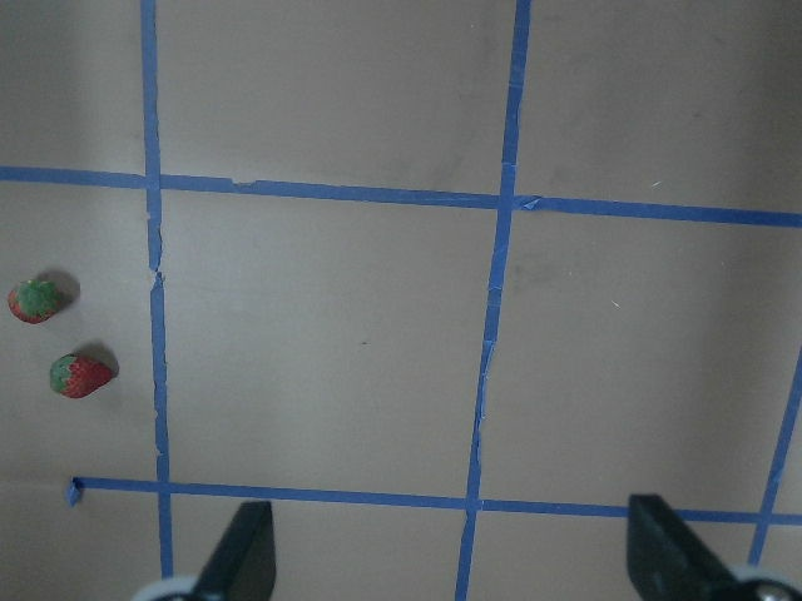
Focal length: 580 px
Is it a move to the right to line the TCP up with the strawberry at x=77, y=374? (Y/N) Answer: N
Project the fingertip-to-strawberry at x=77, y=374 vector onto the approach axis: how long is it? (Unit: meters) Answer: roughly 0.239 metres
